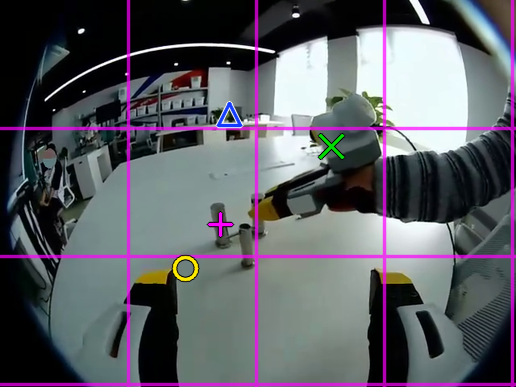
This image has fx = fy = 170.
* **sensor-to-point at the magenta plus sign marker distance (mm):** 219
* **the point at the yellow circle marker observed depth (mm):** 193
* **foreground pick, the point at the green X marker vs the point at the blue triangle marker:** point at the green X marker
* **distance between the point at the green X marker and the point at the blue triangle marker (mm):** 3606
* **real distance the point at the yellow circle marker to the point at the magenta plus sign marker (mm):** 78
